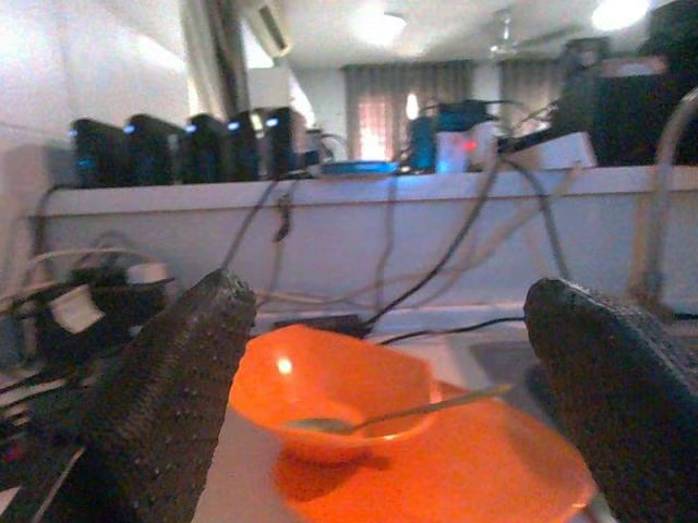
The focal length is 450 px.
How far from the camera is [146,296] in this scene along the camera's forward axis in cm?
57.1

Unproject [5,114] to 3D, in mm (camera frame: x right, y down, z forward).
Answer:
(-488, -207, 612)

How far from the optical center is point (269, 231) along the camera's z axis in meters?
0.646

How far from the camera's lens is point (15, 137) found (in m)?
0.625

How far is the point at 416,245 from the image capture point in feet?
2.096

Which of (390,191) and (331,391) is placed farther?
(390,191)

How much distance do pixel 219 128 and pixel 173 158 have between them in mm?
87

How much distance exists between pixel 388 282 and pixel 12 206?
0.543 m

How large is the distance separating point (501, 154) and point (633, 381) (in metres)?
0.634

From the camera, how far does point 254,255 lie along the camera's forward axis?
0.653m

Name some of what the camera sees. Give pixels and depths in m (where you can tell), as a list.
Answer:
- flat orange plate [459,474]
- thin metal spoon [402,411]
- orange plastic bowl [333,393]: 0.436 m

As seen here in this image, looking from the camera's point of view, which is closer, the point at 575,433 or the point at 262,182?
the point at 575,433

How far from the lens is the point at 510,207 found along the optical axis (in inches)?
25.05

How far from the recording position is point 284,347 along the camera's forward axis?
44.9 centimetres

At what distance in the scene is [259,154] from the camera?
671 mm

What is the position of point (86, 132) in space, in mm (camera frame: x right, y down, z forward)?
(-409, -200, 668)

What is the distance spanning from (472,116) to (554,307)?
2.116 ft

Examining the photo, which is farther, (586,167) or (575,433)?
(586,167)
